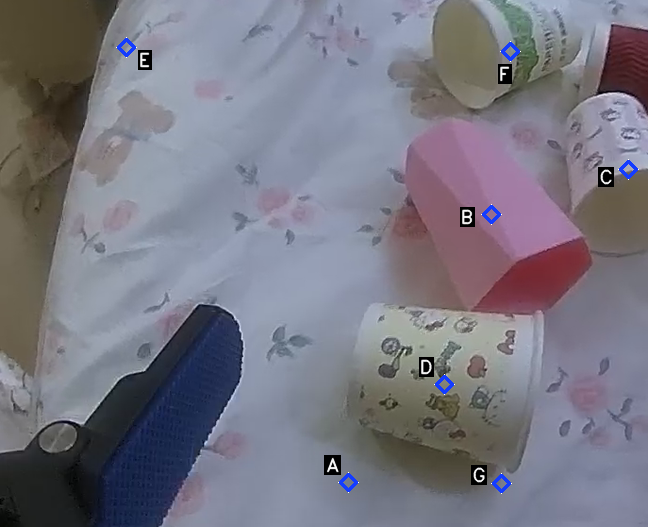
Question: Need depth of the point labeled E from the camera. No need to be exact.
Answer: About 37 cm.

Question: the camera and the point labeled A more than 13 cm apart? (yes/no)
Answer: Yes.

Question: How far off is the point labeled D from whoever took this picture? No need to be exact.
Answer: About 21 cm.

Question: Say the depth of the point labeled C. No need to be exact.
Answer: About 25 cm.

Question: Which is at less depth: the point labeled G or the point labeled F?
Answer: The point labeled G.

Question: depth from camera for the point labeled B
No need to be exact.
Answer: About 24 cm.

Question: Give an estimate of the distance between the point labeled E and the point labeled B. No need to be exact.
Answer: About 28 cm.

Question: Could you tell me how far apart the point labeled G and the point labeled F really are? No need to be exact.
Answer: About 24 cm.

